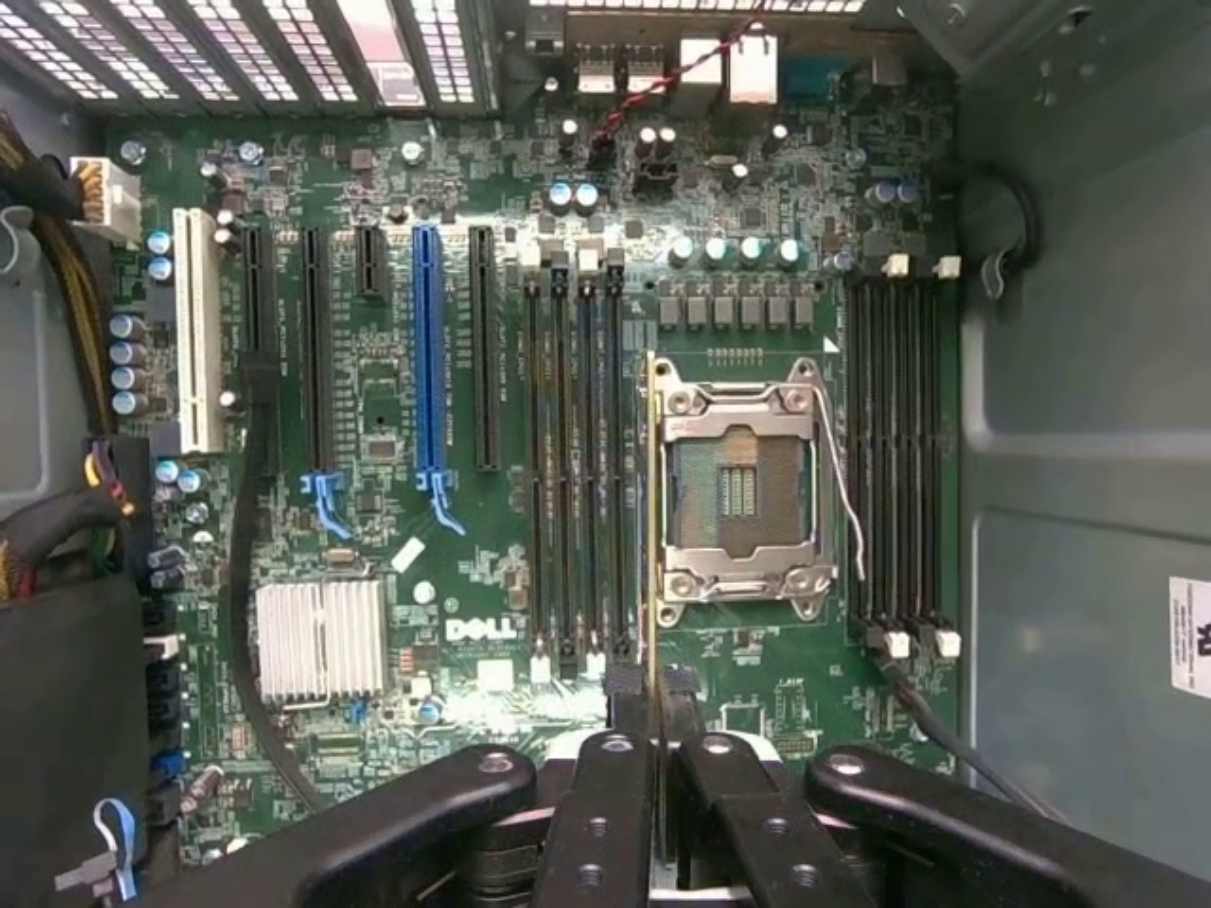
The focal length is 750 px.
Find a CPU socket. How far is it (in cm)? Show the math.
Position in the image: (746, 481)
Edges: (739, 383), (748, 600)
Size in the image = sqrt((748 - 739)^2 + (600 - 383)^2) = 217 px
Actual size: about 8.4 cm
Distance = focal length * actual size / size in the image = 750 * 8.4 / 217 = 29.0 cm
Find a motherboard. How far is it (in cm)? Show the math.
Position in the image: (561, 454)
Edges: (157, 492), (952, 443)
Size in the image = sqrt((952 - 157)^2 + (492 - 443)^2) = 797 px
Actual size: about 30.0 cm
Distance = focal length * actual size / size in the image = 750 * 30.0 / 797 = 28.2 cm
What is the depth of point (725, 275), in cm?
28.7
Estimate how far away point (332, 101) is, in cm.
26.3
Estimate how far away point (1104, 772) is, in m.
0.226
